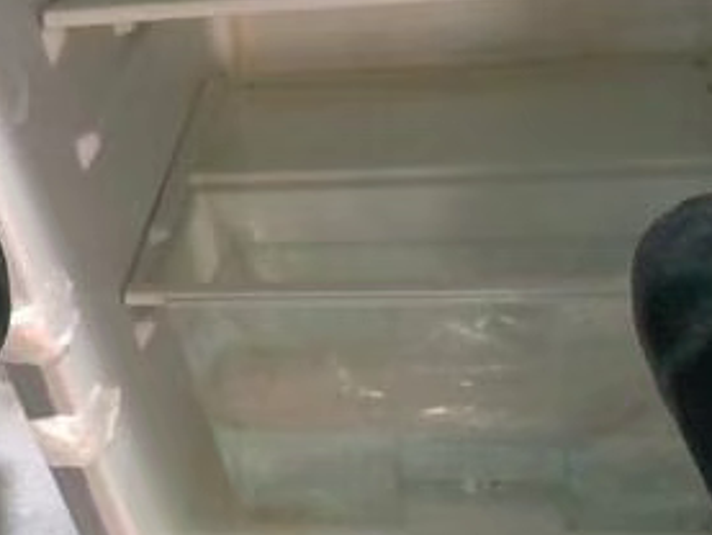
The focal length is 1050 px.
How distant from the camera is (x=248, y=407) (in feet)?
2.26

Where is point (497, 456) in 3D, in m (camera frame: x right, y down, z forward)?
(0.091, 0.123, 0.698)

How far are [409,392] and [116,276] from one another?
19.8 centimetres

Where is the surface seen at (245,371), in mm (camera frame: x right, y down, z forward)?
(-72, 66, 664)

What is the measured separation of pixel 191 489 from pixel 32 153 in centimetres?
31.4

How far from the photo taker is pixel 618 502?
0.71 m

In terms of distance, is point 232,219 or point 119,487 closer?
point 119,487

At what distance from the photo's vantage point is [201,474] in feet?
2.38

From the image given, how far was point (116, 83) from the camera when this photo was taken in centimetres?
59.3

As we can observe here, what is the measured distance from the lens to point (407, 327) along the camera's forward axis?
24.57 inches

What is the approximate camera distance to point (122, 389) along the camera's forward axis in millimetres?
607

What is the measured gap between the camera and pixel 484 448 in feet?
2.27

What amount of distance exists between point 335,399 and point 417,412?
53 mm

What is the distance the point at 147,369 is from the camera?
0.64m

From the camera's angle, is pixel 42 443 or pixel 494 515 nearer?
pixel 42 443

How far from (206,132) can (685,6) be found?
352 mm

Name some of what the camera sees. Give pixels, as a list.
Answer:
- clear drawer (438, 356)

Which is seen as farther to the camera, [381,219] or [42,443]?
[381,219]
